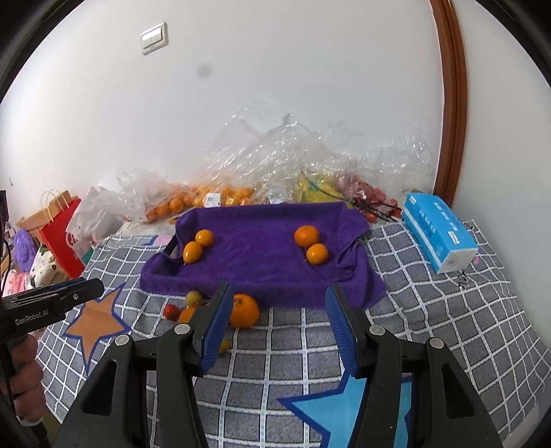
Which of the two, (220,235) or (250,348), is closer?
(250,348)

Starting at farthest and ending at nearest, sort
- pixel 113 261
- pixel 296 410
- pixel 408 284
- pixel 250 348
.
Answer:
pixel 113 261, pixel 408 284, pixel 250 348, pixel 296 410

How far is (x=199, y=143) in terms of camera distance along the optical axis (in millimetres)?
508

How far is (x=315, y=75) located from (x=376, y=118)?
0.184 m

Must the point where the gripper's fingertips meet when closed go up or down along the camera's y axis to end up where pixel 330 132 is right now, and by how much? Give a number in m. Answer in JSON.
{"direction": "up", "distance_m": 0.214}

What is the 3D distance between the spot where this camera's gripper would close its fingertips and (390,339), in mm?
75

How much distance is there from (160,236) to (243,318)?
31.5 cm

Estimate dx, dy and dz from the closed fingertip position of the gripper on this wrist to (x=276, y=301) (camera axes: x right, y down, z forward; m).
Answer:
(-0.005, 0.052, 0.141)

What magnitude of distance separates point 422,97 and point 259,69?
42.6 centimetres

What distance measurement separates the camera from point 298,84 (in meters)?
0.410

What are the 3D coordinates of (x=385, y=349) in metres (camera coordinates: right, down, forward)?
(0.039, 0.042, 0.063)

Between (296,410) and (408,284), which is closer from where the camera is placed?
(296,410)

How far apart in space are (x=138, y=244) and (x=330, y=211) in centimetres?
43.1

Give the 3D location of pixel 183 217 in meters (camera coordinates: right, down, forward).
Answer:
(-0.205, -0.036, 0.418)

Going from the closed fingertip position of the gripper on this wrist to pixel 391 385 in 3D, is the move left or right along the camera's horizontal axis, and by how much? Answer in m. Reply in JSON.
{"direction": "right", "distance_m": 0.033}

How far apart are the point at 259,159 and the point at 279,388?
0.446 metres

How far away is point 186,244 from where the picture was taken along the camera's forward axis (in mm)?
382

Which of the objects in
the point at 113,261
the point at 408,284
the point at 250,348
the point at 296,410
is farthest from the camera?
the point at 113,261

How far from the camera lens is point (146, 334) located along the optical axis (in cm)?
23.9

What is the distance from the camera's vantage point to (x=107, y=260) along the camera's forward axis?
1.216 ft

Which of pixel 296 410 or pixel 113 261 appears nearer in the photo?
pixel 296 410

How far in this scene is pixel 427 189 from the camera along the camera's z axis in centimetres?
53.0

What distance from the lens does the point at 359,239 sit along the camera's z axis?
14.34 inches

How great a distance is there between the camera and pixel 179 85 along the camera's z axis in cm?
40.8

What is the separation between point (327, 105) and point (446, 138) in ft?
1.171

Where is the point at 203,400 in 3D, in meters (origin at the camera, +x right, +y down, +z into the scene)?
(-0.083, 0.180, 0.167)

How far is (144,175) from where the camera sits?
41.7 centimetres
